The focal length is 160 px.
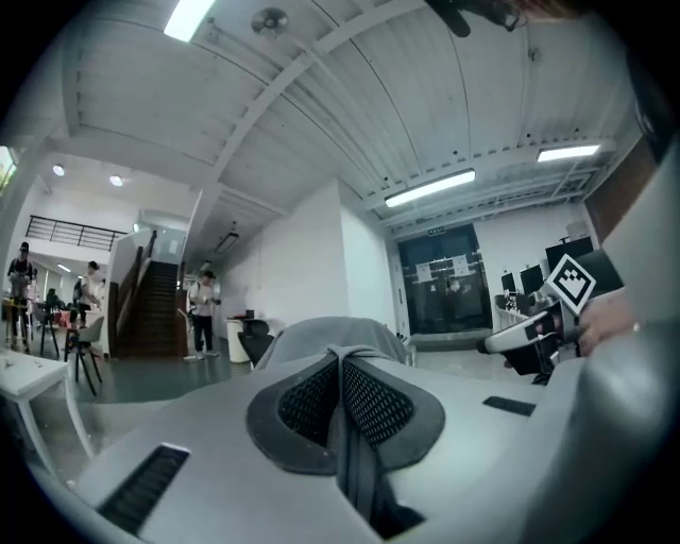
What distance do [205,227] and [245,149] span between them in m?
2.232

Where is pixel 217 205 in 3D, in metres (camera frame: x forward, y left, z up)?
(2.204, 2.029, 1.160)

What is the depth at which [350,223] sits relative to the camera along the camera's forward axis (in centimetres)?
203.0

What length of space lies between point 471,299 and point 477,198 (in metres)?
2.082

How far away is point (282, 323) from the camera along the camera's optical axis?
7.599 feet

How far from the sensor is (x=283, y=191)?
221.7 cm

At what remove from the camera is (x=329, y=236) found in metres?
1.946

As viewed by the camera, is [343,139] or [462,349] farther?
[462,349]

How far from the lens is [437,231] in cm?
286.8

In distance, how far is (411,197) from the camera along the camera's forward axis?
6.083 feet

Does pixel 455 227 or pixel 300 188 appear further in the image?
pixel 455 227

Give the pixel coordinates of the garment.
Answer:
[328,332]

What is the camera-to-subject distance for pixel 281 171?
1.827 metres

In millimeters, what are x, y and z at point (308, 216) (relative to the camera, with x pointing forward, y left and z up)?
(2241, 431, 851)

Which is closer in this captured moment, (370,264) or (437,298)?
(370,264)

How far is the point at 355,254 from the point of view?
198.9 cm

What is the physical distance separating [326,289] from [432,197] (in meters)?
2.484

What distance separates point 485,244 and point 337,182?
3.365 meters
